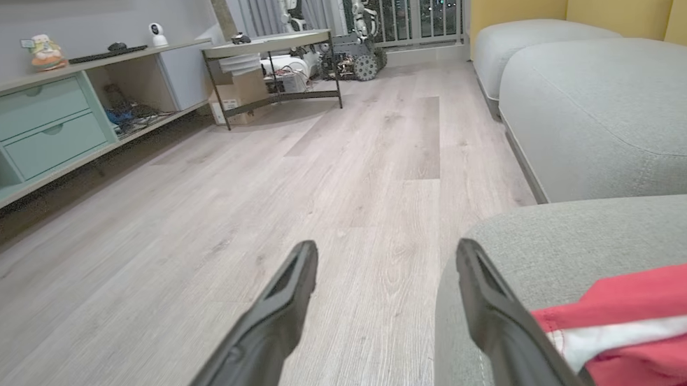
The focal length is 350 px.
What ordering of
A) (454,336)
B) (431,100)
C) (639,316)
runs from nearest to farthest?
(639,316), (454,336), (431,100)

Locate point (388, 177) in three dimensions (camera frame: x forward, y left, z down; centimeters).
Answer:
(129.8, -17.2, -5.5)

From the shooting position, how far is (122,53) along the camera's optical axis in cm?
195.6

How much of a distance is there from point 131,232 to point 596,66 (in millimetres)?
1528

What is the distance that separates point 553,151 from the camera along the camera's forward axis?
75.2cm

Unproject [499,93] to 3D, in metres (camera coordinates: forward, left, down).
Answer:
(1.451, -0.678, -0.432)

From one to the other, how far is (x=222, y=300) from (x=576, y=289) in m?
0.795

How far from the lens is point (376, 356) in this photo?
64.9cm

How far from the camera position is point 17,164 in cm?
135.7

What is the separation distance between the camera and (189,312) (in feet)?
2.817

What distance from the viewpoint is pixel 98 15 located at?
202.5 cm

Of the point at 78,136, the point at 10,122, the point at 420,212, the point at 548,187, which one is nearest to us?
the point at 548,187

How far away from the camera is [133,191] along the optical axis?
162.0cm

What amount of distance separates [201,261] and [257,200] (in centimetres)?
34.4

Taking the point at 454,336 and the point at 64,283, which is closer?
the point at 454,336

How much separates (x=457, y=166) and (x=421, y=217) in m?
0.371

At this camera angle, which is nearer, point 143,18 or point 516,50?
point 516,50

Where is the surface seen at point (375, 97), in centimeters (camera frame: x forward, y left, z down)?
(243.1, -22.8, -66.3)

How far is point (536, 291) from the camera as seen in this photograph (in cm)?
27.0

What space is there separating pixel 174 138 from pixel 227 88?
450 millimetres

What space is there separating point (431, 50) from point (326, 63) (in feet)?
3.391

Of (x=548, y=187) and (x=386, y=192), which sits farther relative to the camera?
(x=386, y=192)

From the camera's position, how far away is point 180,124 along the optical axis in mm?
2586
